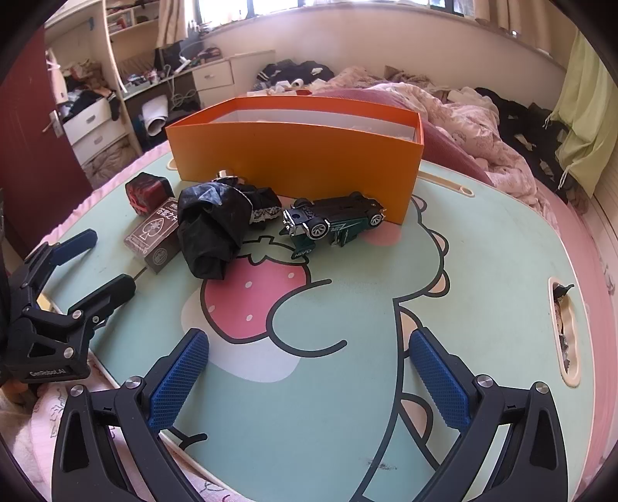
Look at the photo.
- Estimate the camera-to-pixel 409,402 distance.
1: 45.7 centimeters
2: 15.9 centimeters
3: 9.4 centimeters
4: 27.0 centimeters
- 3
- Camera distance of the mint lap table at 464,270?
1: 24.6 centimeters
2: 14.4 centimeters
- 2
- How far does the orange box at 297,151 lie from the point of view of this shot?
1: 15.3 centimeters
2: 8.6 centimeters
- 1
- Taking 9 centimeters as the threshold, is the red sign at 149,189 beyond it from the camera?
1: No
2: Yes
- 2
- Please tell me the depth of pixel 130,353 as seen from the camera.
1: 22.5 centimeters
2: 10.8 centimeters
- 2
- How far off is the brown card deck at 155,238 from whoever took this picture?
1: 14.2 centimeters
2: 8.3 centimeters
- 1
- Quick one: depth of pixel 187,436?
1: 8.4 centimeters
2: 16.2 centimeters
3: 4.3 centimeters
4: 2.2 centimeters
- 1
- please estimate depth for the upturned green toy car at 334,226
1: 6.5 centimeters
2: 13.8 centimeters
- 2
